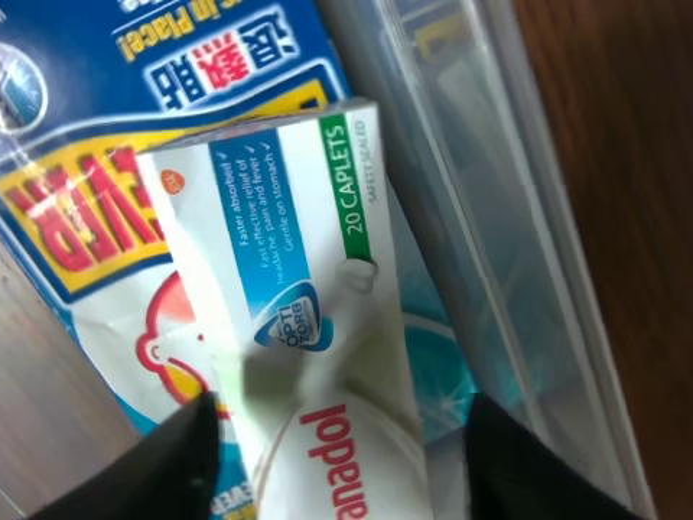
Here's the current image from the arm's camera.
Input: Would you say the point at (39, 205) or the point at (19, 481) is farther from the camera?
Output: the point at (19, 481)
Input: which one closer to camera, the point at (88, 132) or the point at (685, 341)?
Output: the point at (88, 132)
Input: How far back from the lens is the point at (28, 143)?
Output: 110 mm
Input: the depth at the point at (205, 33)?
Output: 105 mm
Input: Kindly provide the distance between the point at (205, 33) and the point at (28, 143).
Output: 50 mm
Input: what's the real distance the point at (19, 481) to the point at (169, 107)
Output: 172 mm
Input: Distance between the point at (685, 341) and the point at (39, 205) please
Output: 234 mm
